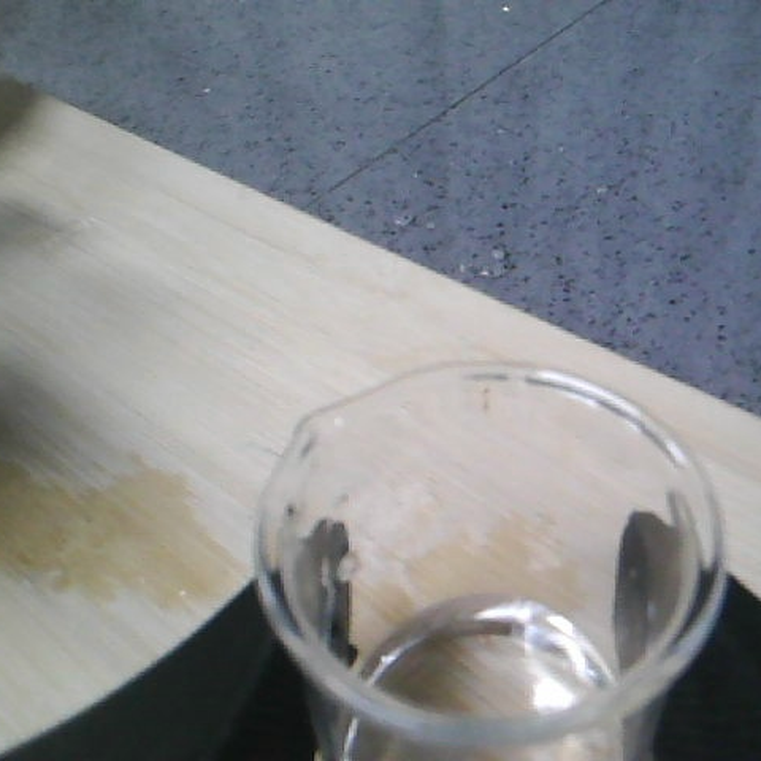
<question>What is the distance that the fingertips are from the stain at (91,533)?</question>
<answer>About 0.088 m.</answer>
